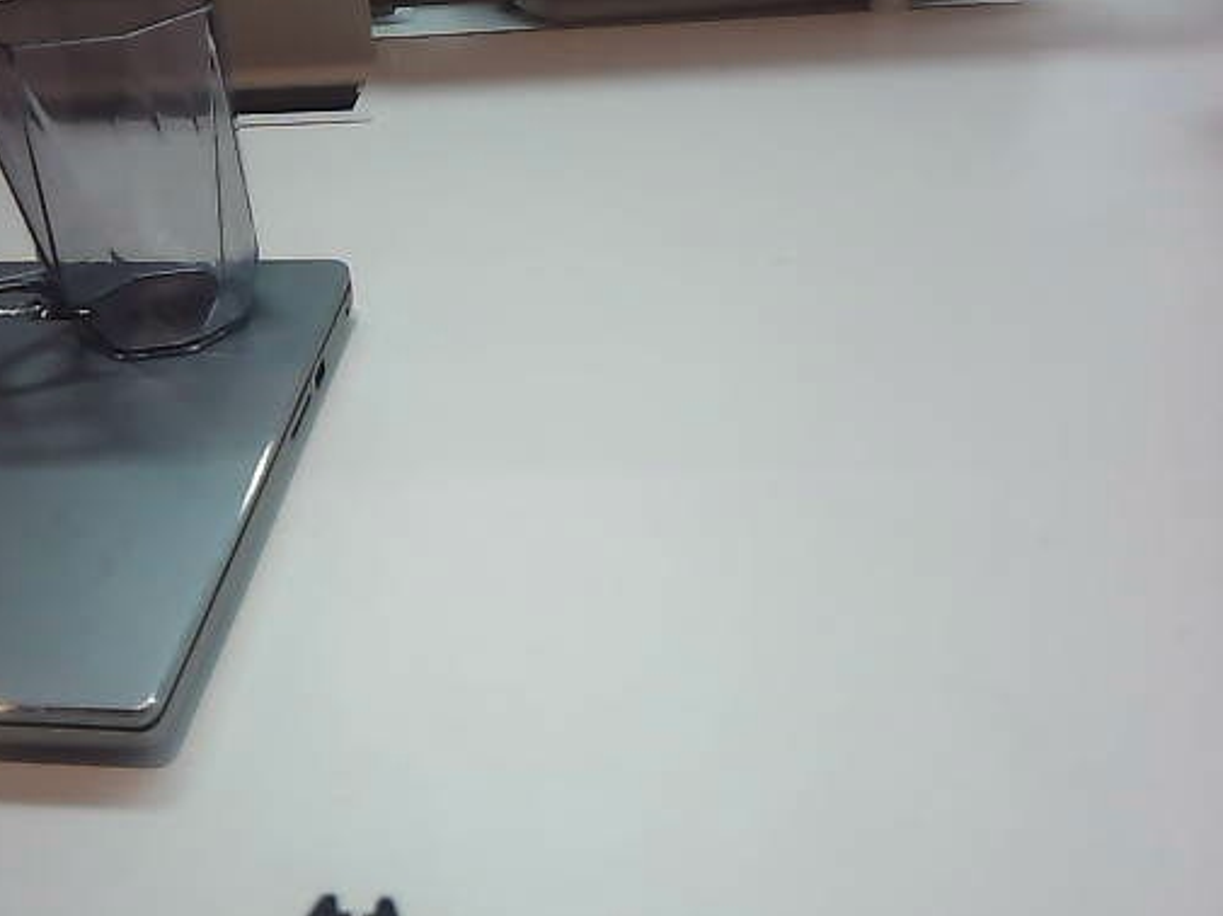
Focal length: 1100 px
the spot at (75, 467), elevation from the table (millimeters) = 19
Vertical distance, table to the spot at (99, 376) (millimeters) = 20
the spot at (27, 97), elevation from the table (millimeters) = 108
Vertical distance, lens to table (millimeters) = 203
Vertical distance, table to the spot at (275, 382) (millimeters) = 19
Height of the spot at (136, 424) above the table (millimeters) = 19
